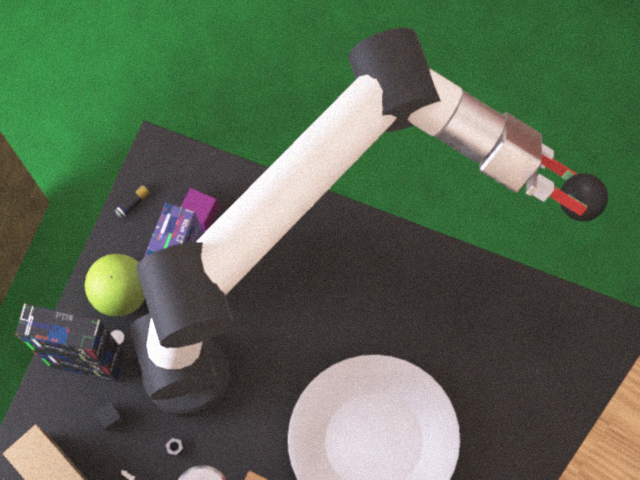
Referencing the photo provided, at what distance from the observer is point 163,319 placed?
70.94 inches

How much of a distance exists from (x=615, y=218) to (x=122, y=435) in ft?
3.867

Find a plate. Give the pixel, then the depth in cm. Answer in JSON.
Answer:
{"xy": [373, 424], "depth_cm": 214.2}

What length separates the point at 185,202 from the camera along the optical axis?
7.228 ft

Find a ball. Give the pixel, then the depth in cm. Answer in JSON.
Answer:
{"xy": [586, 195], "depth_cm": 196.1}

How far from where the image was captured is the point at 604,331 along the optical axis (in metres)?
2.162

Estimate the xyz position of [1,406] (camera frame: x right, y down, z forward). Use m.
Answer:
(-0.556, 0.291, 2.973)

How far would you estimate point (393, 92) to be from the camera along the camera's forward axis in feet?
6.203

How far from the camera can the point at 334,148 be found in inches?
73.79

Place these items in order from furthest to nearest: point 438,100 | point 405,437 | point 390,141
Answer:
point 390,141, point 405,437, point 438,100

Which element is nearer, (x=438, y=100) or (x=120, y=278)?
(x=438, y=100)

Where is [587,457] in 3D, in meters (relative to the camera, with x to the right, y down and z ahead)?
(0.262, 0.213, 1.667)

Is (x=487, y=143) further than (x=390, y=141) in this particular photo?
No

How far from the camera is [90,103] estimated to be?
10.250ft

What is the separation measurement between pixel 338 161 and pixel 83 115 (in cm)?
132.8

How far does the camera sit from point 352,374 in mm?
2150

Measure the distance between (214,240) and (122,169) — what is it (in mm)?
465

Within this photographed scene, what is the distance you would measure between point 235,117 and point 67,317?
1.137 metres

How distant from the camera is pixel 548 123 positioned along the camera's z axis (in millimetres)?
3061
